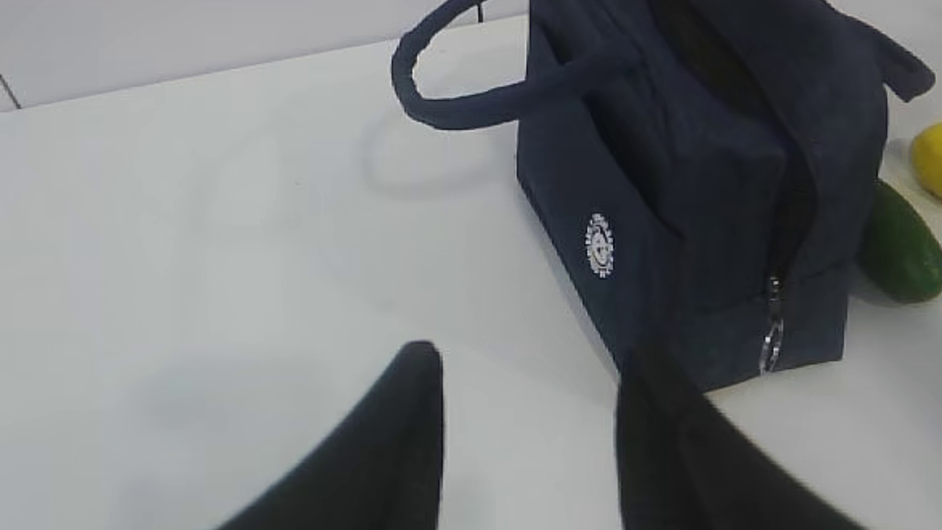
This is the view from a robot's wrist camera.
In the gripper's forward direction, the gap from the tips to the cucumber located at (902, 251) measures 32.5 cm.
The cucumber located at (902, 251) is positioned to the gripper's right.
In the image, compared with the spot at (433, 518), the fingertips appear higher.
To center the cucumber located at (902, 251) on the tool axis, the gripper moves 22.3 cm to the right and 12.6 cm down.
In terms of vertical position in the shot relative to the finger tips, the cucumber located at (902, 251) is further up.
